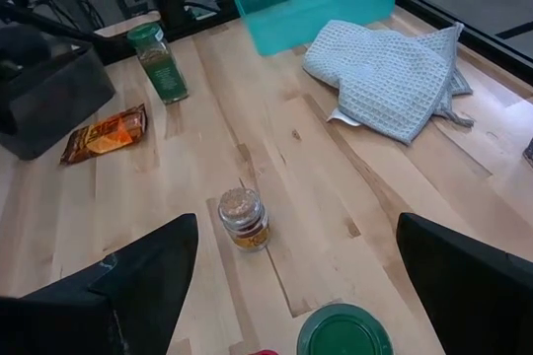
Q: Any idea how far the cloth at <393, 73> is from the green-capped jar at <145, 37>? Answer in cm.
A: Approximately 32.3 cm.
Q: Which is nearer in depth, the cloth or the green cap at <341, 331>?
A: The green cap is nearer the lens.
